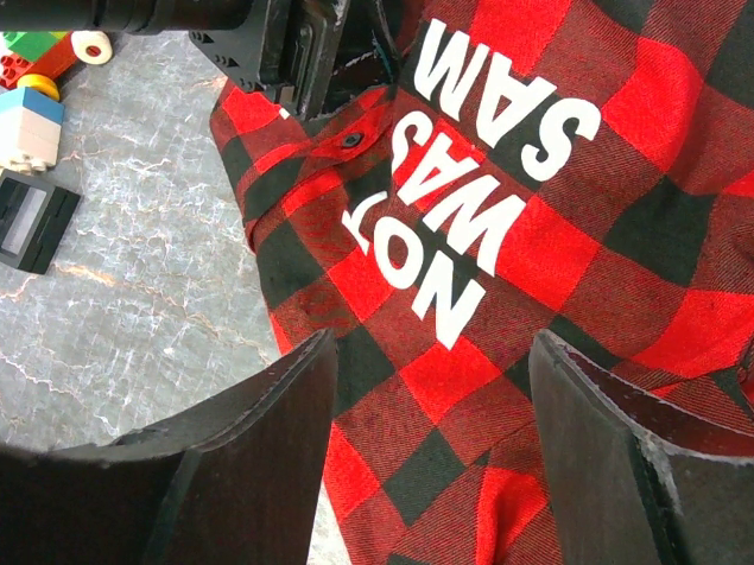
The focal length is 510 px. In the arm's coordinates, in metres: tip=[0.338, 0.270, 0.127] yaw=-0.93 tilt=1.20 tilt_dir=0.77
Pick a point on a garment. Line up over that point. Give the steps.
Garment: at (638, 173)
Going straight down, the gripper lands at: (493, 370)
Gap right in the image ~ 0.065 m
Gap up in the image ~ 0.069 m
Image right, in the arm's axes = (cos(yaw), sin(yaw)) = (cos(-0.93), sin(-0.93)) = (0.598, -0.802)
Image up, in the arm's axes = (-sin(yaw), cos(yaw)) = (0.802, 0.598)
Move = gap right * image right + gap up * image up = 0.065 * (0.598, -0.802) + 0.069 * (0.802, 0.598) = (0.094, -0.011) m
Target = tip + move = (0.338, 0.270) + (0.094, -0.011) = (0.432, 0.259) m
Length of the move = sqrt(0.094**2 + (-0.011)**2) = 0.095 m
Lined up already (within 0.02 m)? 0.095 >= 0.02, so no
